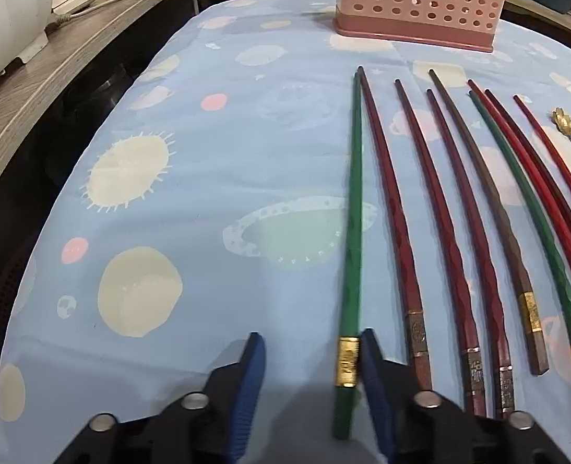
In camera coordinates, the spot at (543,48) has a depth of 30 cm.
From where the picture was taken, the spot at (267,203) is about 16 cm away.
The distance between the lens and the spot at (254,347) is 11 cm.
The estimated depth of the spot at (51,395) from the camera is 11 cm.
